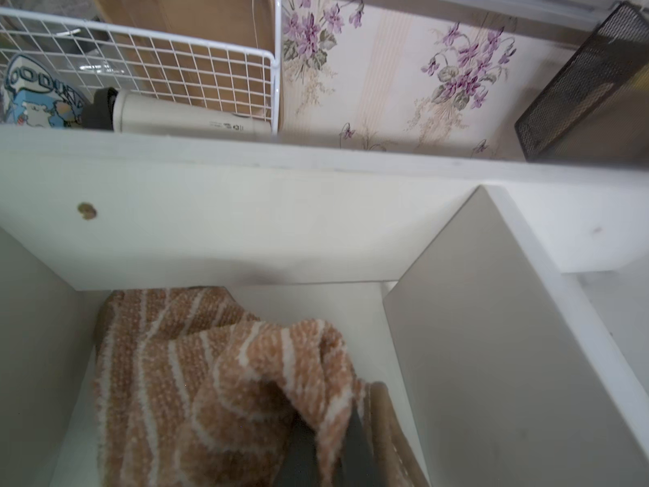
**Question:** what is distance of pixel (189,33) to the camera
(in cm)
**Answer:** 20.0 cm

